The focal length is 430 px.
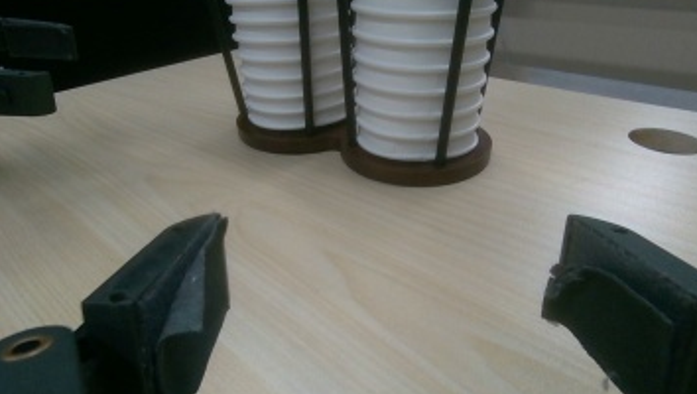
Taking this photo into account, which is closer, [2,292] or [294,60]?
[2,292]

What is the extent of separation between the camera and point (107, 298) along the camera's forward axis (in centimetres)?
6.3

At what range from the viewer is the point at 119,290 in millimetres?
65

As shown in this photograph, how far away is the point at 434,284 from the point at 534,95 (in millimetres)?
292

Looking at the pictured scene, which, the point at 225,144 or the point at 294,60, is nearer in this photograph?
the point at 294,60

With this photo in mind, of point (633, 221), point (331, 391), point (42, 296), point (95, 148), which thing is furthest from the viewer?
point (95, 148)

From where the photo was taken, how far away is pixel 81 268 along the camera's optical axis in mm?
214

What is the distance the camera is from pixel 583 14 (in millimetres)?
1404

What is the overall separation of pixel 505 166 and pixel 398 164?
75 millimetres

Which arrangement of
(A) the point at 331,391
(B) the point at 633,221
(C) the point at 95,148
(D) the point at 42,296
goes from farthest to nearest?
(C) the point at 95,148 > (B) the point at 633,221 > (D) the point at 42,296 > (A) the point at 331,391

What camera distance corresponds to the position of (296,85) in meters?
0.301

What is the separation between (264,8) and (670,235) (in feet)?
0.874

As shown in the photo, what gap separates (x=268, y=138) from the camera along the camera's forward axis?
1.040 ft

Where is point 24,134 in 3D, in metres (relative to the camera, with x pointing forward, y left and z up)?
(0.372, 0.281, 0.054)

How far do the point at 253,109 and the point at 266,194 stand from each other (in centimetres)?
8.6

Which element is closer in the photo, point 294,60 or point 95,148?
point 294,60

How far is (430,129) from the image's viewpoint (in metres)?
0.260

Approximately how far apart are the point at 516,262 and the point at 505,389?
0.071 m

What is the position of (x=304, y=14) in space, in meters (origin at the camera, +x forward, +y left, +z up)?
(0.272, 0.028, 0.115)

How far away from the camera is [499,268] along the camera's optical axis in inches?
7.85

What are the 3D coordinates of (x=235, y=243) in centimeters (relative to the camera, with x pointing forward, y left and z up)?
(22.7, 6.0, -2.5)

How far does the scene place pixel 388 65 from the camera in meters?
0.246
